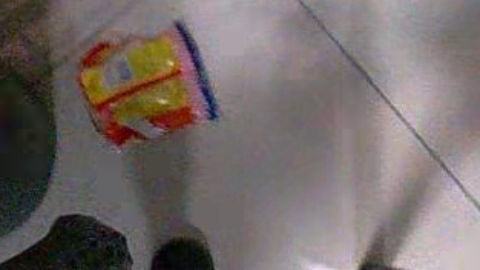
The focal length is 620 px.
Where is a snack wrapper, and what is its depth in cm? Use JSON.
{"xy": [144, 83], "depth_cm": 59.5}
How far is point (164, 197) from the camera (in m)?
0.65
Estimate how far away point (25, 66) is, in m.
0.64
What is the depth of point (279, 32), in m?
0.66
